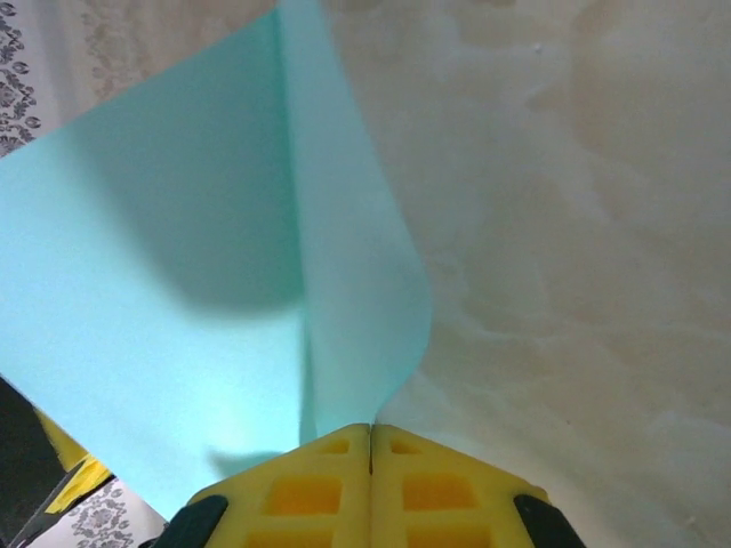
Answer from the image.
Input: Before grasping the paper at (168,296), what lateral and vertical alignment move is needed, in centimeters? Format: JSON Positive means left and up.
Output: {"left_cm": 5.7, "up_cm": 1.2}
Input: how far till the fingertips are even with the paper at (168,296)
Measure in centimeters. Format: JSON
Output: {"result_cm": 4.5}
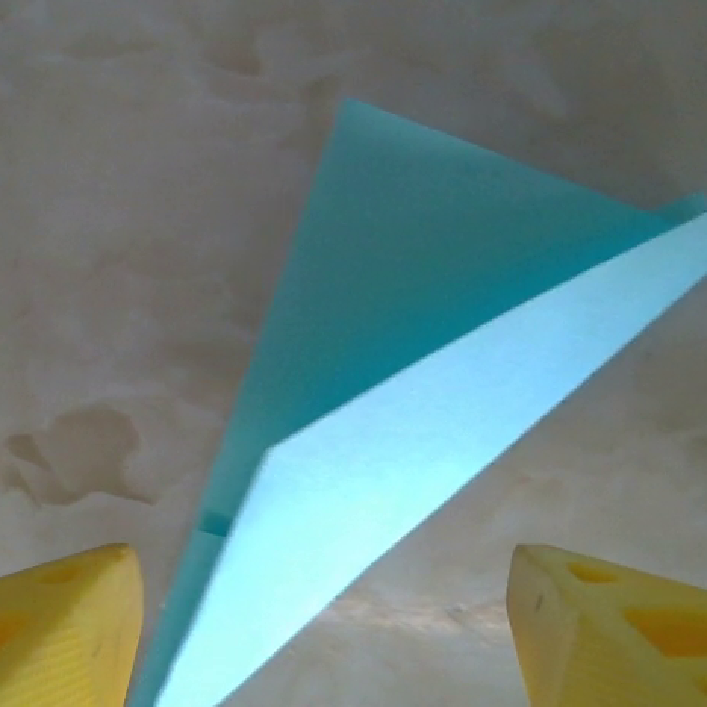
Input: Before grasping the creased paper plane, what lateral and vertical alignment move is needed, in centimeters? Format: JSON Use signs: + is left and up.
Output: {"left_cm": -3.0, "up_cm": 2.9}
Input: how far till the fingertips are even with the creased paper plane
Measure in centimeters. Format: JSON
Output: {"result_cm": 5.3}
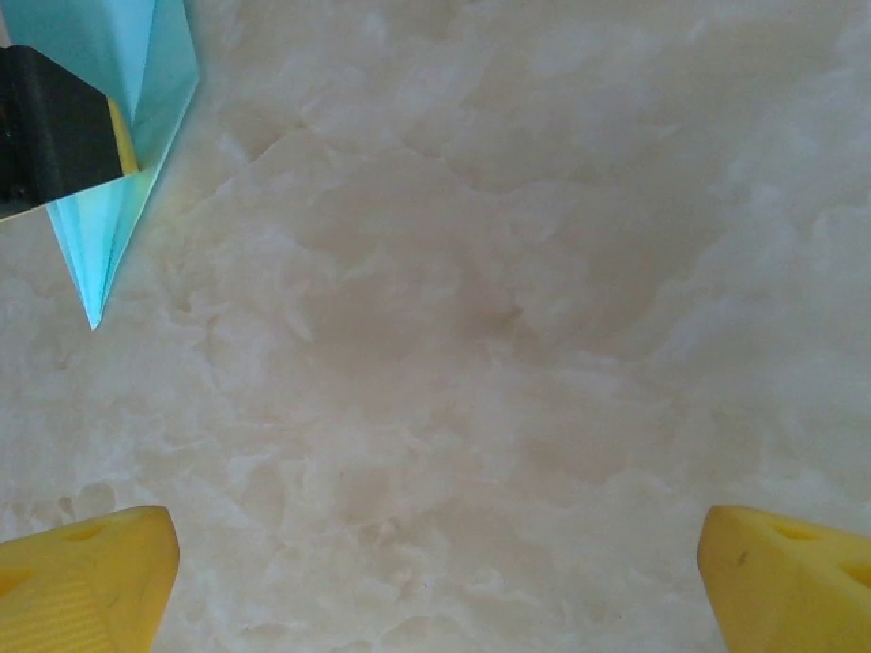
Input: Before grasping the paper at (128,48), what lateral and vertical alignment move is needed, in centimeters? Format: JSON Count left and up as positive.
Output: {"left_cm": 16.0, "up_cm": 8.6}
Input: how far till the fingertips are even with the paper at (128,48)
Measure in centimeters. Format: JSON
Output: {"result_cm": 24.6}
